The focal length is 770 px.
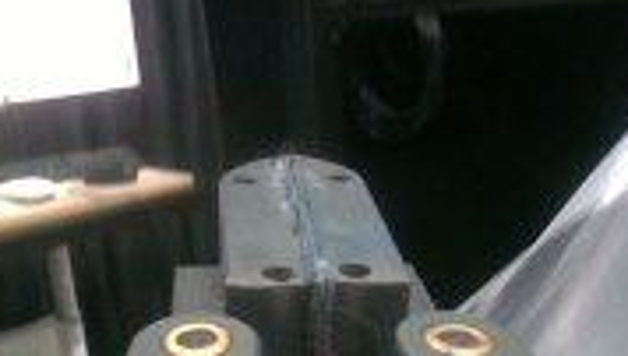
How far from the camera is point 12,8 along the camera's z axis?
1.52 meters

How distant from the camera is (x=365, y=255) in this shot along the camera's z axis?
0.10 meters

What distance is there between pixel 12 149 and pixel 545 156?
1198 millimetres

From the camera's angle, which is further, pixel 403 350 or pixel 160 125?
pixel 160 125

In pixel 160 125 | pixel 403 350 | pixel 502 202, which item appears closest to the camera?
pixel 403 350

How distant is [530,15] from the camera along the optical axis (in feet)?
4.13

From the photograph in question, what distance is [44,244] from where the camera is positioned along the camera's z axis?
1.17m

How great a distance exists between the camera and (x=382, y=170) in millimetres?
1492

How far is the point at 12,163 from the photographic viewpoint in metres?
1.49

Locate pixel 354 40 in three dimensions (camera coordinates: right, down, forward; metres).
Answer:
(0.070, -0.247, 1.461)

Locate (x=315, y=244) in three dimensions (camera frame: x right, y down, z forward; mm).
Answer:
(0, 9, 99)

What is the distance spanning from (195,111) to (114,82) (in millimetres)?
581

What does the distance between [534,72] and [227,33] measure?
0.57m

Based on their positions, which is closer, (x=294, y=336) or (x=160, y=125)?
(x=294, y=336)

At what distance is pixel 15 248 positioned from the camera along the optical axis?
1130 mm

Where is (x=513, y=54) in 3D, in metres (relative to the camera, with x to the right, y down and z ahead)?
(0.314, -0.192, 1.292)

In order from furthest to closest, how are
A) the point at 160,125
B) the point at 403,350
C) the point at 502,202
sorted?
the point at 160,125 > the point at 502,202 > the point at 403,350

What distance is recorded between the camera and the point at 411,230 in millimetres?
1473

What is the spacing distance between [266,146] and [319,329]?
1.43 m

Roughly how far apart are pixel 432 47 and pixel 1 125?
1015 millimetres

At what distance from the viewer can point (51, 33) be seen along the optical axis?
1575mm

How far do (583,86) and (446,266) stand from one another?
1.310ft
